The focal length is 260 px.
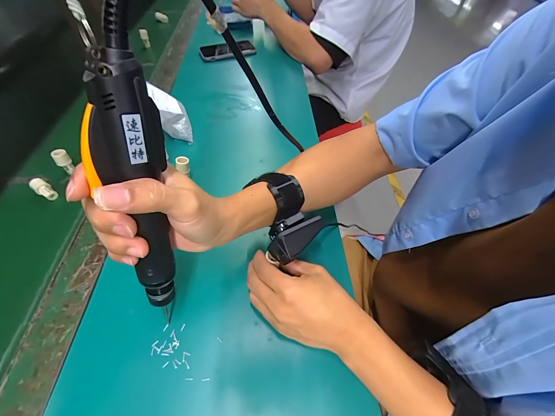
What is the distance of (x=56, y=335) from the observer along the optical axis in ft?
0.850

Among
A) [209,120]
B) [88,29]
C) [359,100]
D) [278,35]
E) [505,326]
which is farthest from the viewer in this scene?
[359,100]

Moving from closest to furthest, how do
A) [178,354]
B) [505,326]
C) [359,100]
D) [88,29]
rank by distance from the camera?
[88,29] → [505,326] → [178,354] → [359,100]

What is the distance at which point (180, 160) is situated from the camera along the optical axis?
1.223 ft

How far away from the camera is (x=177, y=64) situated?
0.630m

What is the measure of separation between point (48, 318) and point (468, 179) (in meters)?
0.461

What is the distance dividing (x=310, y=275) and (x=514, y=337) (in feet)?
0.510

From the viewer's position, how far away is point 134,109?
0.145 m

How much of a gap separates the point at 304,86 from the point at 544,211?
604 mm

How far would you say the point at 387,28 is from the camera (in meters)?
0.704

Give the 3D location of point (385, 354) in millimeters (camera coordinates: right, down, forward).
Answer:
(97, 132, 234)

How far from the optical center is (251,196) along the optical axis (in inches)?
9.80

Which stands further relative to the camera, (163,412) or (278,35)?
(278,35)

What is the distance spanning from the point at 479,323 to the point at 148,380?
300mm

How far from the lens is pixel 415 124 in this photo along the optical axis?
269 millimetres

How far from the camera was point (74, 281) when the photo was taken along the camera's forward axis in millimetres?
295

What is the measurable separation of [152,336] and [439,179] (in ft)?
1.146

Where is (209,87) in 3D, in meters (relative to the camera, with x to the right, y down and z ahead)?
(-0.151, -0.266, 0.555)

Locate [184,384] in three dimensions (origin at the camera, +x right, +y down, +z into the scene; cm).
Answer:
(-9.0, 17.1, 24.4)

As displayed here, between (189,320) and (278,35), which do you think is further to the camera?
(278,35)

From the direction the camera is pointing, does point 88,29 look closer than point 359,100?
Yes

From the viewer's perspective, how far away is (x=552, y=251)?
18.5cm

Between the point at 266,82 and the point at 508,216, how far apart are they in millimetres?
584
